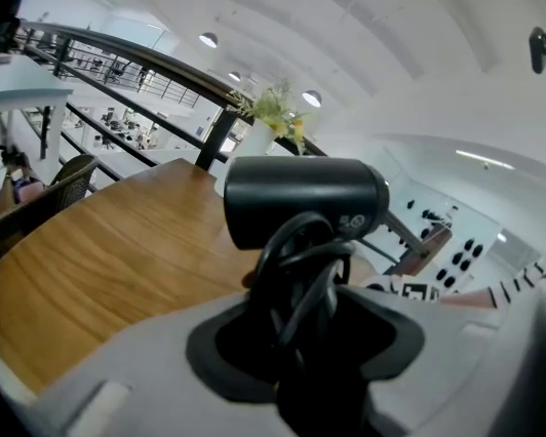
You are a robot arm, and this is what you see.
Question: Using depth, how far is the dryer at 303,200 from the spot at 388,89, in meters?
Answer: roughly 4.337 meters

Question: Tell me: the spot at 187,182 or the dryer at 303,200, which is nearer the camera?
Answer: The dryer at 303,200 is in front.

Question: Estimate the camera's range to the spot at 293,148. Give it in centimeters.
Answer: Close to 54.0 centimeters.

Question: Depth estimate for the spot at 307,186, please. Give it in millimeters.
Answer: I'd say 104 millimeters.

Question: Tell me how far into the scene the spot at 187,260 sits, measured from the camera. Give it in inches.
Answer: It's roughly 9.3 inches from the lens.

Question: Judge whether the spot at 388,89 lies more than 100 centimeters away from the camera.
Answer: yes

